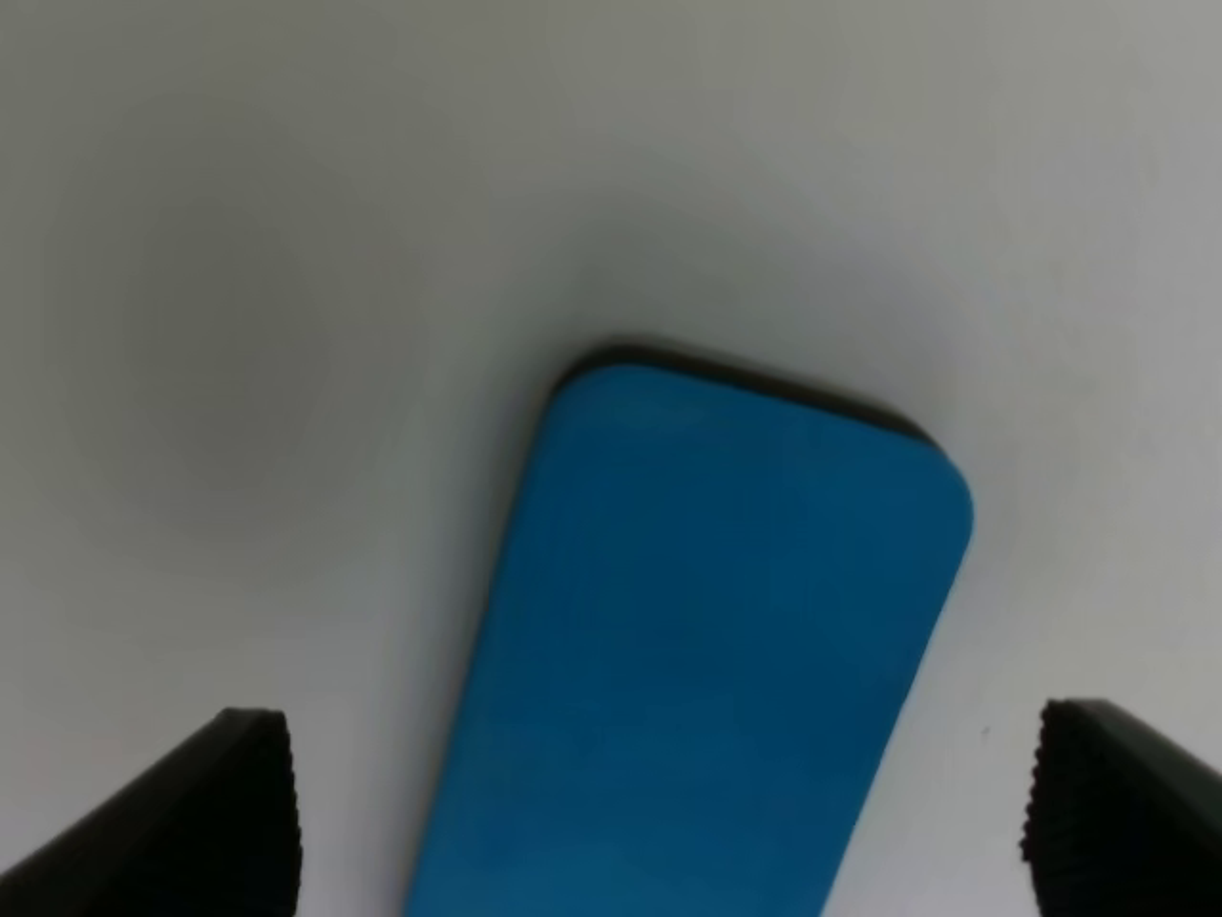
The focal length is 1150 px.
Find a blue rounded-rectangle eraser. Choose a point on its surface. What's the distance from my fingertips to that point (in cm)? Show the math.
Where the fingertips would meet: pixel (653, 748), depth ≈ 12.4 cm
Blue rounded-rectangle eraser: pixel (732, 554), depth ≈ 13.3 cm
Ahead = object depth - fingertip depth = 13.3 - 12.4 = 0.9 cm
Right of the fingertips ≈ 0.9 cm
Down from the fingertips ≈ -2.0 cm
Total distance = √(ahead² + right² + down²) = √(0.9² + 0.9² + (-2.0)²) = 2.4 cm
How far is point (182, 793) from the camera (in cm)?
10.1
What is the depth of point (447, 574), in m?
0.150
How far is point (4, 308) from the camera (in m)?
0.139
